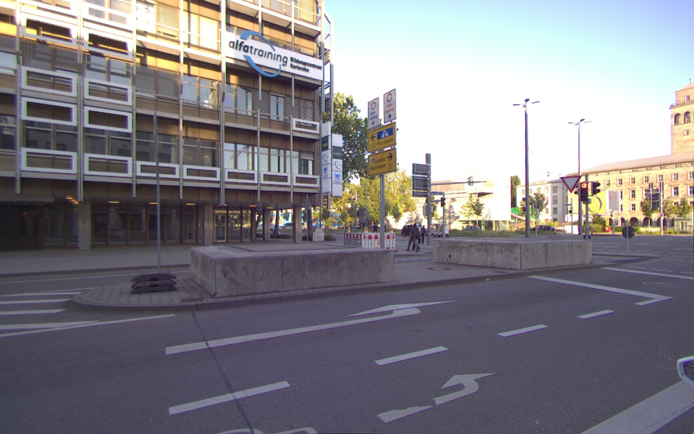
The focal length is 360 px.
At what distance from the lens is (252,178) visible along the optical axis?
81.2ft

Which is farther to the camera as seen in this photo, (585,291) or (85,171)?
(85,171)

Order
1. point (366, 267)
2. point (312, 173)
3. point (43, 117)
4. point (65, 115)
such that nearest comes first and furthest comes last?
1. point (366, 267)
2. point (43, 117)
3. point (65, 115)
4. point (312, 173)

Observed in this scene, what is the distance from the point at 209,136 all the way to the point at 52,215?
1483 cm

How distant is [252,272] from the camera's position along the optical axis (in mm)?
6555

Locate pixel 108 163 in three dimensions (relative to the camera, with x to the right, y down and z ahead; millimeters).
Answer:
(-14178, -3164, 20929)

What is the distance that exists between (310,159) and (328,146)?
2.78 m

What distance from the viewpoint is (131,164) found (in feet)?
67.9

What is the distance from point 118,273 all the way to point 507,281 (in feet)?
37.1

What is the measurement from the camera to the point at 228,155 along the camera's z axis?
3046 centimetres

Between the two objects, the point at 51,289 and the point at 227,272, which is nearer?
the point at 227,272

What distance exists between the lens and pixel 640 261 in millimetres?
12725

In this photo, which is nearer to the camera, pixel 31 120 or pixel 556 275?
pixel 556 275

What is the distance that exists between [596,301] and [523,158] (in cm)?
3669

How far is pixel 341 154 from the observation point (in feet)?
124

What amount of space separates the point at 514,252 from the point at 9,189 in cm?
2411

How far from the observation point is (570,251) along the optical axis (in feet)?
38.8

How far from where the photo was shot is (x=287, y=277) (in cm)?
687

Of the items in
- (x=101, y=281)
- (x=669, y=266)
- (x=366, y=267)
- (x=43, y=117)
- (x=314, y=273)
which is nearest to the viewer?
(x=314, y=273)

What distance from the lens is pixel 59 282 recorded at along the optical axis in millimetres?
9263

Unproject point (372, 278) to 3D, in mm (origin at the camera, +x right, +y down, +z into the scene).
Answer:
(505, 1264, 7915)

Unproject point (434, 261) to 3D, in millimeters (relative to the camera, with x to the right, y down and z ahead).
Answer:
(3040, 1428, 12728)

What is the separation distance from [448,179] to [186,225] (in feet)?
80.4
